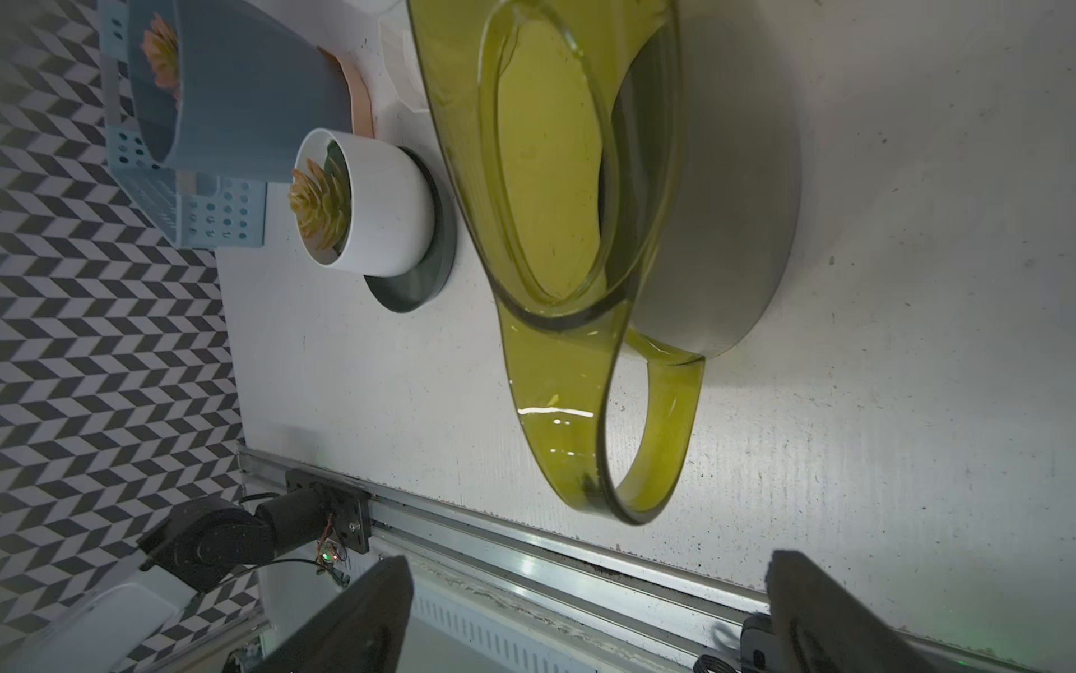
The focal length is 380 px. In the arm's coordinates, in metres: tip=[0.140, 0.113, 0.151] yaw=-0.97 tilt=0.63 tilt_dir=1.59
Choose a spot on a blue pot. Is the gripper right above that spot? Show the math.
Blue pot: at (263, 90)
Spot straight below the gripper: (651, 459)
Error right in the image ≈ -0.298 m
Error up in the image ≈ 0.203 m
Image right, in the arm's axes = (cos(yaw), sin(yaw)) = (cos(-0.97), sin(-0.97)) = (0.565, -0.825)
Image up, in the arm's axes = (-sin(yaw), cos(yaw)) = (0.825, 0.565)
Move = error right × image right + error up × image up = -0.298 × (0.565, -0.825) + 0.203 × (0.825, 0.565) = (-0.001, 0.361) m
New position = tip + move = (0.140, 0.113) + (-0.001, 0.361) = (0.139, 0.474) m
Distance to move = √((-0.001)² + 0.361²) = 0.361 m
Lined up (within 0.02 m)? 0.361 ≥ 0.02, so no
